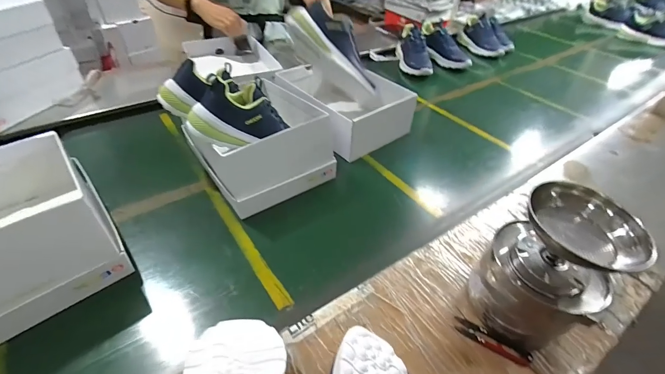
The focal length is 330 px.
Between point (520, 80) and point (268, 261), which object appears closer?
point (268, 261)

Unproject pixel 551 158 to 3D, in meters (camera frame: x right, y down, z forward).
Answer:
(0.547, -0.071, 0.814)

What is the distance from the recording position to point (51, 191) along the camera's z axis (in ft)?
2.275

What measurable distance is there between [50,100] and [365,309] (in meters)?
0.978

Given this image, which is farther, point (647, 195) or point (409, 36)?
point (409, 36)

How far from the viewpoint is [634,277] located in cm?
54.8

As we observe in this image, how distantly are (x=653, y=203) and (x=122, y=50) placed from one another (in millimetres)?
2407

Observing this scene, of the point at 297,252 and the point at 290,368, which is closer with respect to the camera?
the point at 290,368

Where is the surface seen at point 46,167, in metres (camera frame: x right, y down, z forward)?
(-0.580, -0.039, 0.661)

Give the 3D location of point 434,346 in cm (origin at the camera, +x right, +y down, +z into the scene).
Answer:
(13.8, 21.5, 44.2)

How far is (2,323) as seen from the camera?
0.441m

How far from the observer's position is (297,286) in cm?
52.5

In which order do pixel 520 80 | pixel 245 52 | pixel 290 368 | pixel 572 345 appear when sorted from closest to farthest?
pixel 290 368, pixel 572 345, pixel 245 52, pixel 520 80

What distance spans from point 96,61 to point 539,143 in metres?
1.764

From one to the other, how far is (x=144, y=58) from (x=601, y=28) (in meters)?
2.697

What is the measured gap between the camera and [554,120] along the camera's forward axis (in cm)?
109.8

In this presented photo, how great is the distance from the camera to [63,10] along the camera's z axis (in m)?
1.263

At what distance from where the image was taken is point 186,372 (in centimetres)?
32.0

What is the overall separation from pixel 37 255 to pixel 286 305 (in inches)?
13.55

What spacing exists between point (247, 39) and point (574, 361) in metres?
1.234

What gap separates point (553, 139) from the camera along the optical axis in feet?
3.682

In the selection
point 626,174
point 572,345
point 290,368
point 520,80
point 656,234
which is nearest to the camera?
point 290,368

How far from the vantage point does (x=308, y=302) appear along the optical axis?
503 mm
